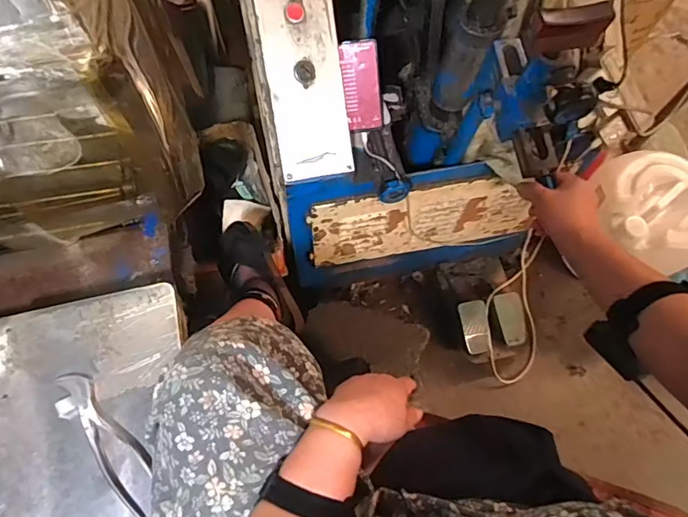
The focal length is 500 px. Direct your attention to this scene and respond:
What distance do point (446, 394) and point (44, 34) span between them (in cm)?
121.8

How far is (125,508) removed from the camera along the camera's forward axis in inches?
21.90

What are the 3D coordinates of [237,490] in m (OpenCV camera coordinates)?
(-0.098, 0.213, 0.458)

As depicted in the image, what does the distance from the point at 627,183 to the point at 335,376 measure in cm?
91.9

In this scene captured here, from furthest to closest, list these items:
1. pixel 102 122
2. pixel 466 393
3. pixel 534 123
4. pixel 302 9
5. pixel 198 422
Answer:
pixel 466 393, pixel 302 9, pixel 534 123, pixel 102 122, pixel 198 422

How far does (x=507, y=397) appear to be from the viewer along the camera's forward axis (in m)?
1.508

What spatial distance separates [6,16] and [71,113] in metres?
0.120

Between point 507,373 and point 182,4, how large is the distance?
141.6cm

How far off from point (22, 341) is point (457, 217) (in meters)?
0.857

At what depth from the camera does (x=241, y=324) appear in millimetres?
597

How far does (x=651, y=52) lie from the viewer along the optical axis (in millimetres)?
1978

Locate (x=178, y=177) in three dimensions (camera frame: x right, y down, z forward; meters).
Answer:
(-0.244, -0.120, 0.736)

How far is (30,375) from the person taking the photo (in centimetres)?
60.7

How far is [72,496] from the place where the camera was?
1.817 ft

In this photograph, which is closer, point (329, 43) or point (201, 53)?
point (329, 43)

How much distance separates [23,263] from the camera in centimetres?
75.9

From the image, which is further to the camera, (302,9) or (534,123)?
(302,9)

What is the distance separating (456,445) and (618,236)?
3.072ft

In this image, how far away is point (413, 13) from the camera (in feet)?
3.887

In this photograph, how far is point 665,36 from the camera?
1951 millimetres

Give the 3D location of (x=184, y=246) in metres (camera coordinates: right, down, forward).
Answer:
(-0.302, -0.023, 0.943)

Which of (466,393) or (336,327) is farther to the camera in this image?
(466,393)

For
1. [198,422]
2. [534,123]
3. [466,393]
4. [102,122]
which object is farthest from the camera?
[466,393]
